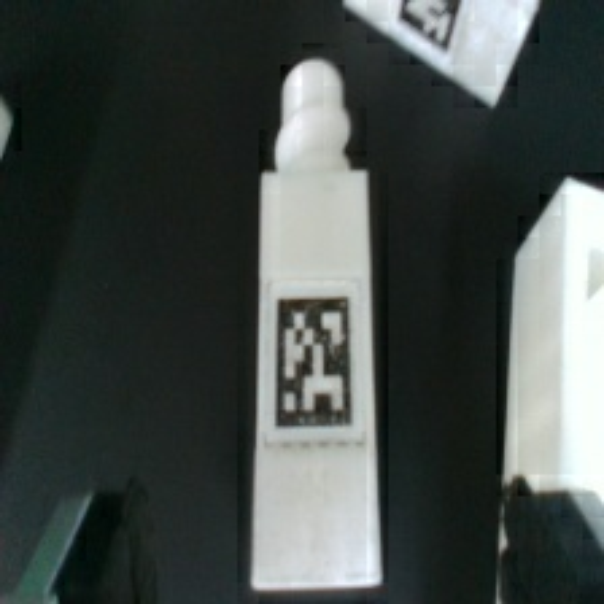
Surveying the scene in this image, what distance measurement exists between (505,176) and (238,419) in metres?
0.104

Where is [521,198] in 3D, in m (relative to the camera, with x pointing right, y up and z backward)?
(0.076, 0.020, -0.150)

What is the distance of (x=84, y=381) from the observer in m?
0.137

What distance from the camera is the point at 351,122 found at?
6.08 inches

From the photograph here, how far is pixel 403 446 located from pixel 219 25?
0.108m

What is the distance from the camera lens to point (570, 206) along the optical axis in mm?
123

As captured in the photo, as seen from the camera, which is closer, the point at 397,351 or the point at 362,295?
the point at 362,295

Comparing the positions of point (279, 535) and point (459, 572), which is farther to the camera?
point (459, 572)

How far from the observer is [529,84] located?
15.8 cm

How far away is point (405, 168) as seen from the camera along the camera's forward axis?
0.151 m

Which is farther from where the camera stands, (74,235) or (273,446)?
(74,235)

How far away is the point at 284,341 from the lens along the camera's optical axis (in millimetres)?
110

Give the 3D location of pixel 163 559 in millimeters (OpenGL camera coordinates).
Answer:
(-43, -44, -128)

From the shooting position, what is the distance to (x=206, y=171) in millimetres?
151

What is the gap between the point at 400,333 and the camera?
0.463 feet

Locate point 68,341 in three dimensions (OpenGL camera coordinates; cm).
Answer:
(-7.8, -0.8, -14.0)

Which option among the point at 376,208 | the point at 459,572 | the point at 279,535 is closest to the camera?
the point at 279,535

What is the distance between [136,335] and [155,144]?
0.040 metres

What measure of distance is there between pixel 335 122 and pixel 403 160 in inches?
1.44

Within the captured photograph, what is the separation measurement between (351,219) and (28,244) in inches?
4.36

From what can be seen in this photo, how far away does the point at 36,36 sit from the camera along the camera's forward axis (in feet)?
0.522

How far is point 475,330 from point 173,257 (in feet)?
0.336

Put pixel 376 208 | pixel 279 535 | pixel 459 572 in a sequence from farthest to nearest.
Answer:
pixel 376 208 → pixel 459 572 → pixel 279 535
